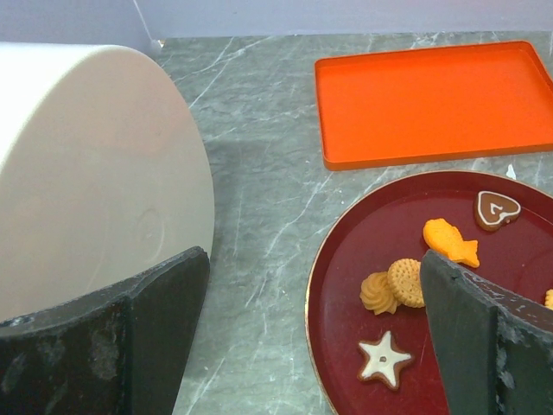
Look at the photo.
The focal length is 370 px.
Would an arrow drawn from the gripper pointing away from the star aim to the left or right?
Left

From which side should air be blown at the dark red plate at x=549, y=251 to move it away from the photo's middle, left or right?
Left

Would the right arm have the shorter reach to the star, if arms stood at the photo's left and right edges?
Yes

